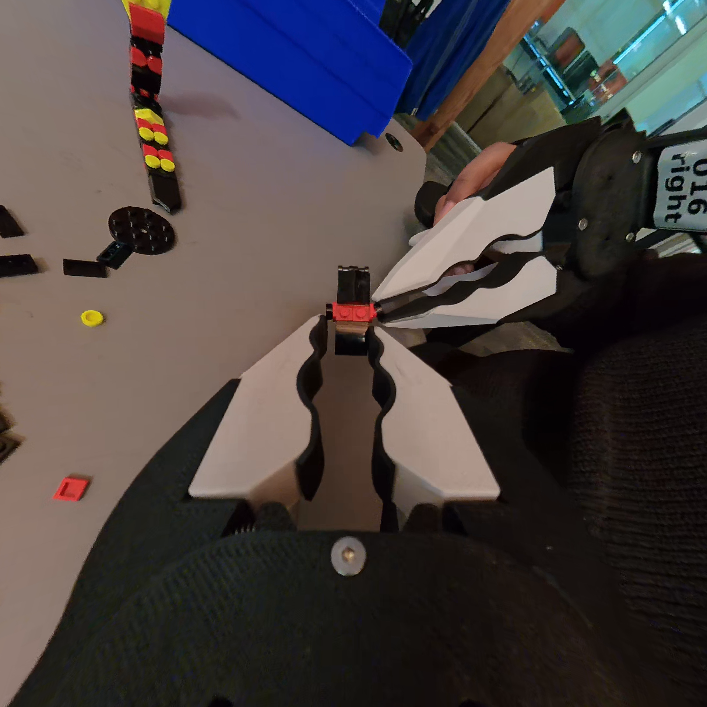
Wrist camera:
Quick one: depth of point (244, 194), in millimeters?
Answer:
236 mm
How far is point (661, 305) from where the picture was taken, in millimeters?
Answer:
271 mm
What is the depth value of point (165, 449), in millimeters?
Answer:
73 mm
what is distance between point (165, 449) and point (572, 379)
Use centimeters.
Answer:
27.6 cm
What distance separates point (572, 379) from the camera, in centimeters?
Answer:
23.8 cm
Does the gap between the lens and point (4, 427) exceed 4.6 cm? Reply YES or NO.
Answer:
YES
